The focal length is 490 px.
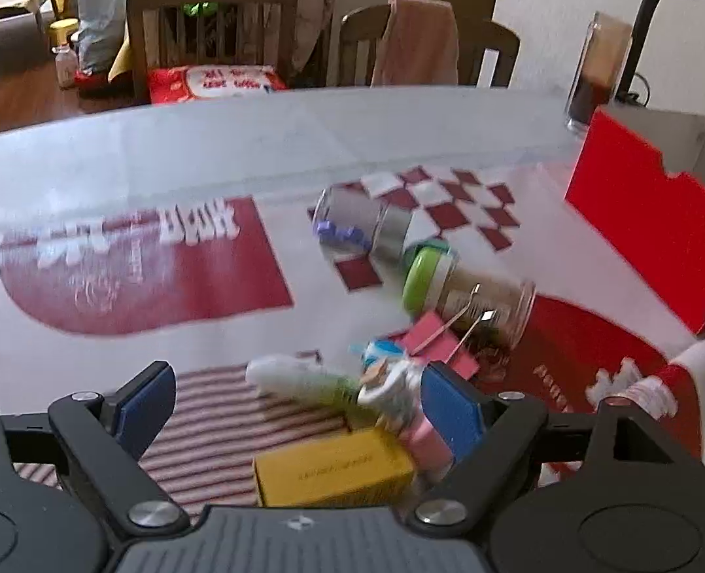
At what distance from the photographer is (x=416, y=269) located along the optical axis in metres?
0.305

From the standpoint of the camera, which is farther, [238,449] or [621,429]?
[238,449]

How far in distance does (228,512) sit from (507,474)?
0.144ft

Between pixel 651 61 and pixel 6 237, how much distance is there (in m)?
1.073

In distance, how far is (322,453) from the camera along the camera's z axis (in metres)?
0.216

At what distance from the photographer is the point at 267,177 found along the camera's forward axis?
42.6cm

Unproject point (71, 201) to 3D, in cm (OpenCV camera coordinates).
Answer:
(-23.9, -7.1, 36.5)

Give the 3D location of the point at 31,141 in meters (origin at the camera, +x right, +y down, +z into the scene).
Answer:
(-0.340, -0.152, 0.425)

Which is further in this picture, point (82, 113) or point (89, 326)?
point (82, 113)

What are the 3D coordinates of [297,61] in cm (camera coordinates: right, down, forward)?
(-20.6, -89.1, 179.8)

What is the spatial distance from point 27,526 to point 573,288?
394 mm

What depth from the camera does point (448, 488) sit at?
2.76 inches

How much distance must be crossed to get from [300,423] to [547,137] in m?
0.510

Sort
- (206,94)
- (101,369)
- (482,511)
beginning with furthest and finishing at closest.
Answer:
(206,94) > (101,369) > (482,511)

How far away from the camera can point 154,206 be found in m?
0.375

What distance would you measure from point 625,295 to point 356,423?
26.9 cm

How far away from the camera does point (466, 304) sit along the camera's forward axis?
0.295 meters

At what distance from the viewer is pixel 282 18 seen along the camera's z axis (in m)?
1.132

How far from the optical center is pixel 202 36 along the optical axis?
1.485 m

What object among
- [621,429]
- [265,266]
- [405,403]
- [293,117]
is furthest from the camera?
[293,117]

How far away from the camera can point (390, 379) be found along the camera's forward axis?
23.2 cm

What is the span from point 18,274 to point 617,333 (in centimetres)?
45.3

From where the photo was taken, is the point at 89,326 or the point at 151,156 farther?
the point at 151,156
